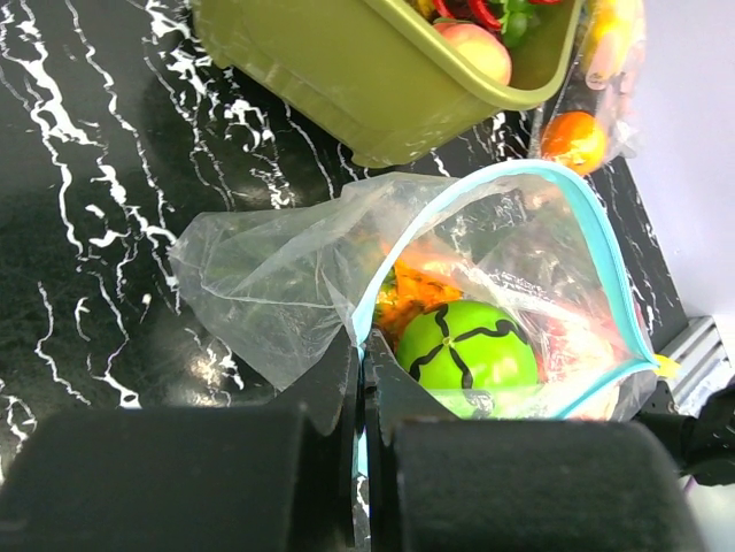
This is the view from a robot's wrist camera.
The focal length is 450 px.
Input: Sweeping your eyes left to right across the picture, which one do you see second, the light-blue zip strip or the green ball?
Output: the light-blue zip strip
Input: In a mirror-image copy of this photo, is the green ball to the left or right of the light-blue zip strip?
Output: right
